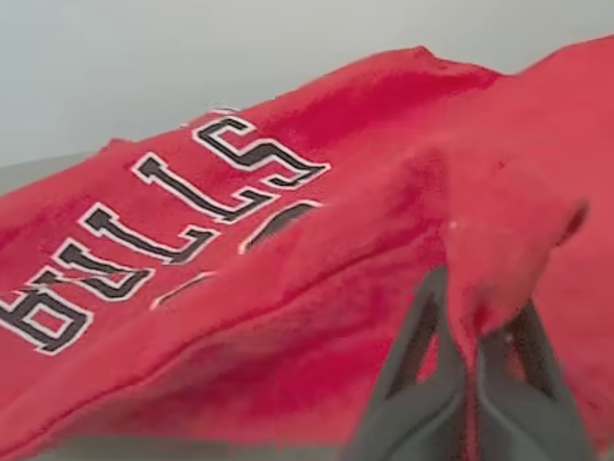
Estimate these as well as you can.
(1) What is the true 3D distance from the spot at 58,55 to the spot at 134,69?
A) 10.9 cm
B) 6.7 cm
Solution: B
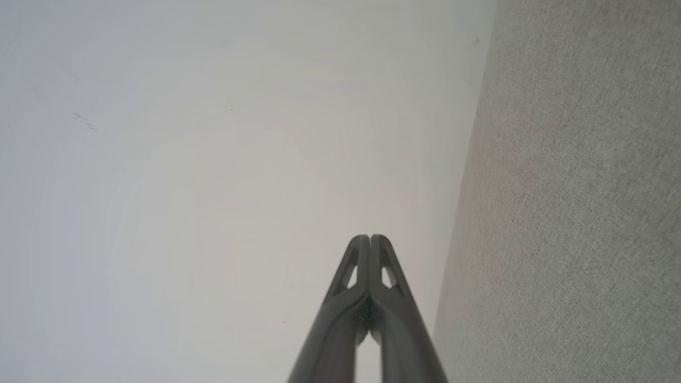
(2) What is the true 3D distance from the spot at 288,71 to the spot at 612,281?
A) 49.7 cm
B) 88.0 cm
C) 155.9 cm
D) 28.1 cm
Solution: A
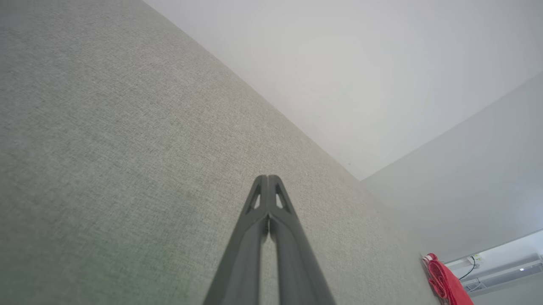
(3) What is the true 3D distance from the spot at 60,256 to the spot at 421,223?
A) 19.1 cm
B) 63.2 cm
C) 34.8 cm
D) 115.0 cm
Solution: D
